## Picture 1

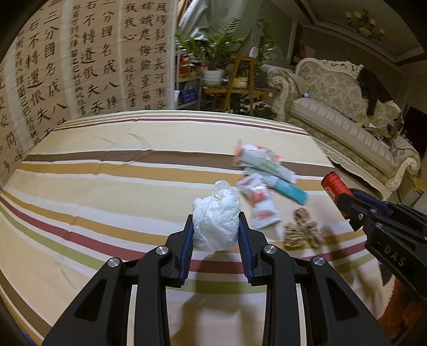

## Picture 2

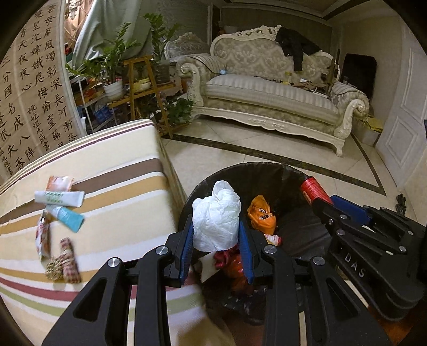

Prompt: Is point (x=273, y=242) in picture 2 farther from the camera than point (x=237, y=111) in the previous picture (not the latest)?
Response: Nope

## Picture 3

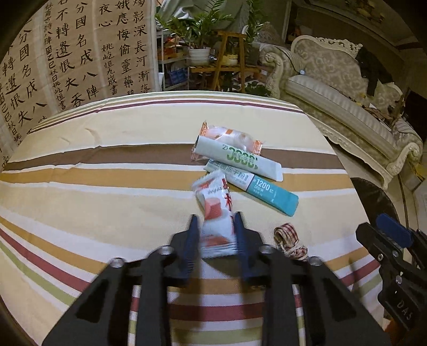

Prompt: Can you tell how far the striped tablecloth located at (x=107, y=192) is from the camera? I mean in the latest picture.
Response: 0.136 m

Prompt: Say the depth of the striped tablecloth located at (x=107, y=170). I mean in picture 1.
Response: 0.203 m

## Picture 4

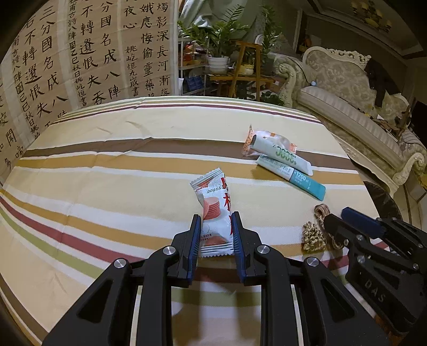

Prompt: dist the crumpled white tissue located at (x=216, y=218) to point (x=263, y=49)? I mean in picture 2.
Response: 2.073 m

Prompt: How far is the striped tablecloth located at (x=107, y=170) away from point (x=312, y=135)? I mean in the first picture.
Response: 1.648 m

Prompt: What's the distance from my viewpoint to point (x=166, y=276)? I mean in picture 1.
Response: 0.062 m

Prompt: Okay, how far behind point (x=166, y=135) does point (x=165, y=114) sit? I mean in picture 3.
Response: 0.035 m

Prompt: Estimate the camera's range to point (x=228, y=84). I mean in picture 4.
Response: 1.177 m

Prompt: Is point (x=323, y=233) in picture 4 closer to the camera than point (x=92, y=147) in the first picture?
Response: Yep

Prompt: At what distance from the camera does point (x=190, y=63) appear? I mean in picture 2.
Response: 1.222 m

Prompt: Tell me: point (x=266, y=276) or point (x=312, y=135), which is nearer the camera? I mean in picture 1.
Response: Point (x=266, y=276)

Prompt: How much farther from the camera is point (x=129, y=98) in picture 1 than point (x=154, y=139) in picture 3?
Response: 0.556 m

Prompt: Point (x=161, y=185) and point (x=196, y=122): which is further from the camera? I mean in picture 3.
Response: Point (x=196, y=122)

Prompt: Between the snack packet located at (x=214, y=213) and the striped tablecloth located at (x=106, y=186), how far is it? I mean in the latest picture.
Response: 0.131 m

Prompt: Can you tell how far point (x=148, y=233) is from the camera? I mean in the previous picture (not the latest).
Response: 0.117 m

